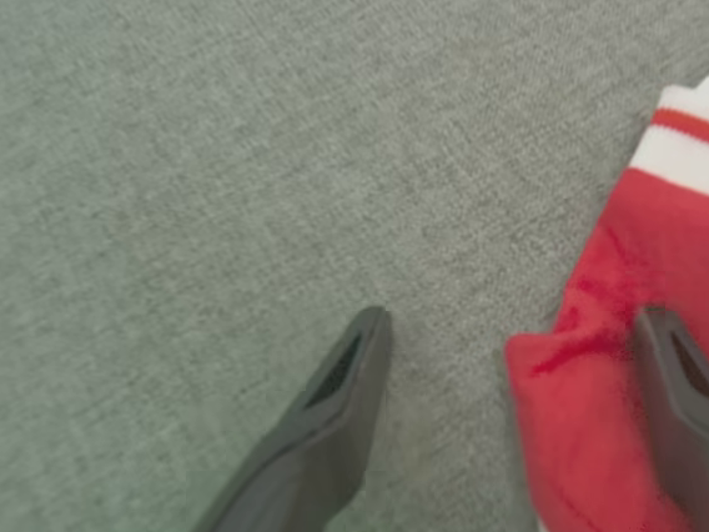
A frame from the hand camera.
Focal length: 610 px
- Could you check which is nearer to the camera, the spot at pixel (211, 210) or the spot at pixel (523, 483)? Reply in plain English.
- I'd say the spot at pixel (523, 483).
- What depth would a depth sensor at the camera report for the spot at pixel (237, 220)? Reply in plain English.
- 115 mm.
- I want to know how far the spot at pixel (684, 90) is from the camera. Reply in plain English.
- 113 mm from the camera.
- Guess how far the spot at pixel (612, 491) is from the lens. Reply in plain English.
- The spot at pixel (612, 491) sits about 85 mm away.
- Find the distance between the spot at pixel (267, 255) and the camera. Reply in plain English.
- It's roughly 111 mm from the lens.
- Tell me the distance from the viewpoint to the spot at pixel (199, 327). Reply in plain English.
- The spot at pixel (199, 327) sits about 108 mm away.
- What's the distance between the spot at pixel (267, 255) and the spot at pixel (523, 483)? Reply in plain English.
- Approximately 58 mm.
